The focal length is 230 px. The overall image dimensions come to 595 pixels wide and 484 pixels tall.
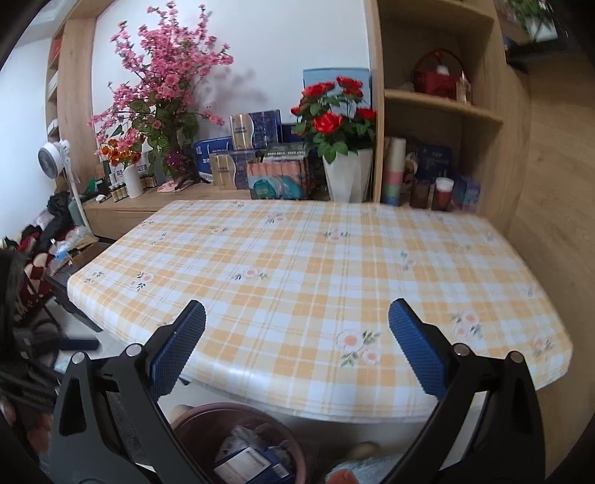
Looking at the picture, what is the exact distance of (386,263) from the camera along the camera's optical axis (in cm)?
43.3

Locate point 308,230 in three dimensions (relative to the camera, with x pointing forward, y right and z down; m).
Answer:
(0.563, 0.026, -0.021)

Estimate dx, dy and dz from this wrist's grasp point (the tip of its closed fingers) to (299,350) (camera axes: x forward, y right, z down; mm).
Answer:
(153, 1, 113)

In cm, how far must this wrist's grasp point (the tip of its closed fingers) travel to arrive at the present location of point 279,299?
24.9

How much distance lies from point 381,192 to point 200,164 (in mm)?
902

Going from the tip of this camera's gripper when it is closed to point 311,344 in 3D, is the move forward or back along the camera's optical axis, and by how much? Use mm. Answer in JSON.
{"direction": "forward", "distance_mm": 161}

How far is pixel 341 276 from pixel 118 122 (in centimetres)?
123.6

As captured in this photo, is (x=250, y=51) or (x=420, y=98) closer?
(x=420, y=98)

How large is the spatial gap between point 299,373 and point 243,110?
1.115 m

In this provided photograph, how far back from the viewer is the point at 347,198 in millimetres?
731

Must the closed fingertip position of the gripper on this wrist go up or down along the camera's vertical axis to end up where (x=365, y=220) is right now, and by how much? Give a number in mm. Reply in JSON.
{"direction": "up", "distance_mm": 86}

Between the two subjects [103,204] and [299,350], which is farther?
[103,204]

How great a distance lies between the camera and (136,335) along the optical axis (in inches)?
11.57

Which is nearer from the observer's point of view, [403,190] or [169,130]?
[403,190]

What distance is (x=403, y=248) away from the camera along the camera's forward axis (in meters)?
0.474

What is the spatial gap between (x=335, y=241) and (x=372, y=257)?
0.096 meters

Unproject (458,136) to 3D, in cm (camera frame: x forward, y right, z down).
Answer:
(74.5, 69.9, -44.6)

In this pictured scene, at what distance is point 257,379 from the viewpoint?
247mm

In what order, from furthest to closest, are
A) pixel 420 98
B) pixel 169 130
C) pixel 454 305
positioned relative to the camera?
pixel 169 130, pixel 420 98, pixel 454 305

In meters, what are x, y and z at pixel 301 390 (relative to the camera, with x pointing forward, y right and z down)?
(0.234, 0.004, 0.183)

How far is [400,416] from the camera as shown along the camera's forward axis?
0.193 m

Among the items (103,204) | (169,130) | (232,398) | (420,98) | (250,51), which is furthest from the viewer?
(103,204)

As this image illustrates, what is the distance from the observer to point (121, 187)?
1.091 meters

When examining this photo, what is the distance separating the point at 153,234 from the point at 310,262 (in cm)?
48.5

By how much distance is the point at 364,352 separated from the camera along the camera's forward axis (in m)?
0.271

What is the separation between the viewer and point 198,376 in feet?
0.830

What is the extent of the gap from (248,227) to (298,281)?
255 mm
